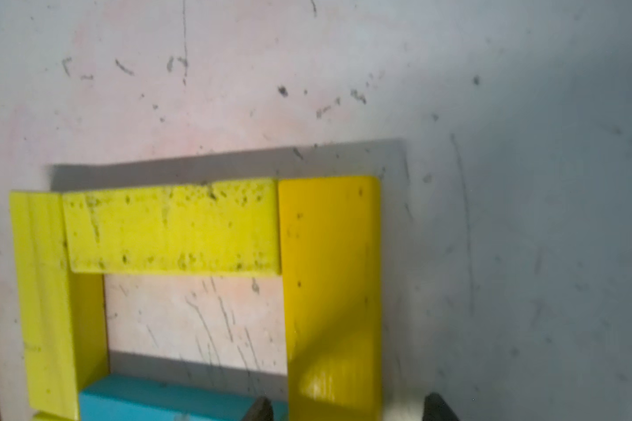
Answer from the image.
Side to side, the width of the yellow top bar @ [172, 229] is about 0.029 metres.
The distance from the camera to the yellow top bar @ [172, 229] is 0.105 metres.
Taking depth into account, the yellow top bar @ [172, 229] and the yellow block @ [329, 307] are 0.062 metres apart.
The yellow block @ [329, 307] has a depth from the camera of 0.094 metres.
